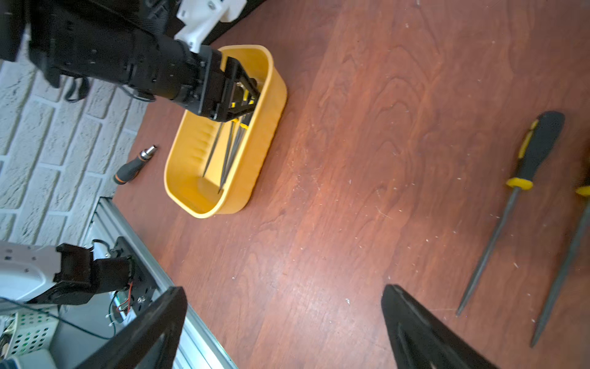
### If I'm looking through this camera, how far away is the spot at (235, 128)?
approx. 368 mm

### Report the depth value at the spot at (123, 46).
approx. 190 mm

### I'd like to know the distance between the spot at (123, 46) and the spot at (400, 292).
approx. 274 mm

